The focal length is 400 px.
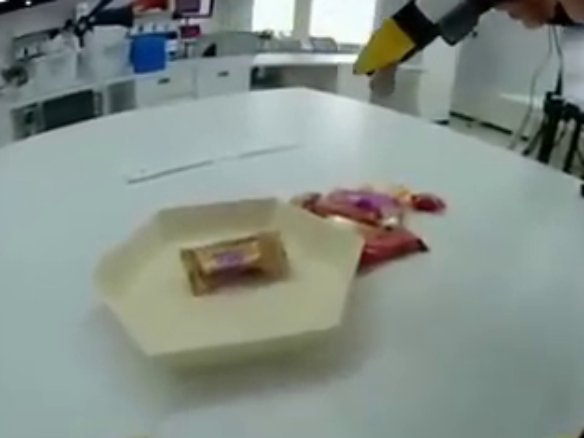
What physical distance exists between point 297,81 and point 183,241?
297.9 centimetres

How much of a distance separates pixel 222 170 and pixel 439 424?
0.451m

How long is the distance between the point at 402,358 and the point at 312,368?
0.197ft

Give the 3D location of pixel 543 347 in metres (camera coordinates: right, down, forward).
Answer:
(0.189, 0.093, 0.242)

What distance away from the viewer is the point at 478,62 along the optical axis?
4.238m

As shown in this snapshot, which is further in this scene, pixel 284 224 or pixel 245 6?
pixel 245 6

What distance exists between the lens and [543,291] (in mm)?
306

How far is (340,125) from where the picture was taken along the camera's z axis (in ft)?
2.664

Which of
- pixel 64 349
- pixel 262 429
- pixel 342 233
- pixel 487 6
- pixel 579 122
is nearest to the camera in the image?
pixel 262 429

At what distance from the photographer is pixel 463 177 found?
57.0 centimetres

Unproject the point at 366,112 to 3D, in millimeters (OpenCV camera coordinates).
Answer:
(181, -273, 968)

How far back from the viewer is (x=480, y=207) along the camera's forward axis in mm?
469

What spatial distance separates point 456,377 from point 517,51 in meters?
4.809

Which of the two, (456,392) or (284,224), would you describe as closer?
(456,392)

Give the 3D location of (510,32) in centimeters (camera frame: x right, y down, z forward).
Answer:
(243.7, -232.4, 379.0)

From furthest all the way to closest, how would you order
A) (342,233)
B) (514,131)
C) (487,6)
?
1. (514,131)
2. (342,233)
3. (487,6)

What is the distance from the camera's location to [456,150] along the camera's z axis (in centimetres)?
71.0

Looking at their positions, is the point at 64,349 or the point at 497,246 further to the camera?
the point at 497,246

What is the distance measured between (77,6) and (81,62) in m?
4.627

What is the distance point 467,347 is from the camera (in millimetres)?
247

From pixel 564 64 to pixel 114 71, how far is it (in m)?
2.299

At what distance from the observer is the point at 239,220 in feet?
1.248

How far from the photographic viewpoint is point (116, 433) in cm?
18.6
